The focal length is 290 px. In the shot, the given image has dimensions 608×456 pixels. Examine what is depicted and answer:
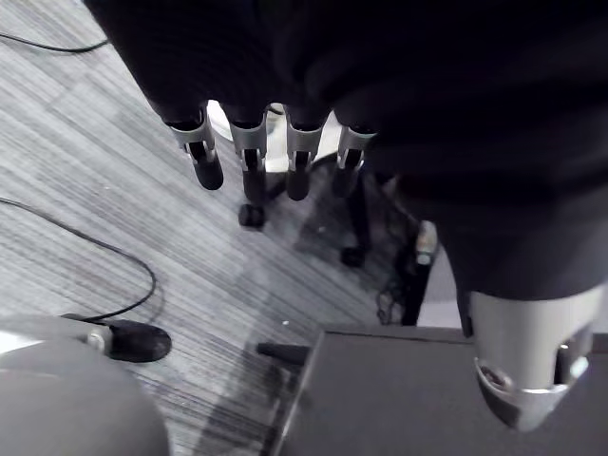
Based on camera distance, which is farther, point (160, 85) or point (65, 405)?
point (65, 405)

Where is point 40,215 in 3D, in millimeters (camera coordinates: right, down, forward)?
(-469, -38, 498)

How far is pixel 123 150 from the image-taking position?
0.578 m

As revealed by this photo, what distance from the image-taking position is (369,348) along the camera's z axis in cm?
36.3

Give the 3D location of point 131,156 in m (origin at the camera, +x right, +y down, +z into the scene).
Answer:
(-0.363, -0.163, 0.582)

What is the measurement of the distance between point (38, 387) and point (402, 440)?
276 millimetres

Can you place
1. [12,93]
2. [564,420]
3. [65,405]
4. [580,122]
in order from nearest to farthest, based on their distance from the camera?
[580,122], [65,405], [564,420], [12,93]

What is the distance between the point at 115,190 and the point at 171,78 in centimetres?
61.1

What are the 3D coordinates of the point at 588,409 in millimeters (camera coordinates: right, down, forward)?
(180, 112, 184)

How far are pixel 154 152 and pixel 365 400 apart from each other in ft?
1.967

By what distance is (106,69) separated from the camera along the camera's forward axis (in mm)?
591

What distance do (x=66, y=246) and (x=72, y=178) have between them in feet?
0.418

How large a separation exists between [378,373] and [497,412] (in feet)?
0.818

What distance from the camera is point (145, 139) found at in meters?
0.601

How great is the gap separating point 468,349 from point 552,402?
0.669ft

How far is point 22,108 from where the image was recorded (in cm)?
51.3

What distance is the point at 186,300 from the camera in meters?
0.587

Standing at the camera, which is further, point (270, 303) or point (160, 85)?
point (270, 303)

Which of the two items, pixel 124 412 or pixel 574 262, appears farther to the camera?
pixel 124 412

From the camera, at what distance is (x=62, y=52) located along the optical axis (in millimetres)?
559

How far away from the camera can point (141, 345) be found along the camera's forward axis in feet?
1.649

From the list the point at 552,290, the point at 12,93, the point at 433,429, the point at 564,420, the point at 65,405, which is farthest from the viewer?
the point at 12,93

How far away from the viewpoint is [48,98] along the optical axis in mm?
536
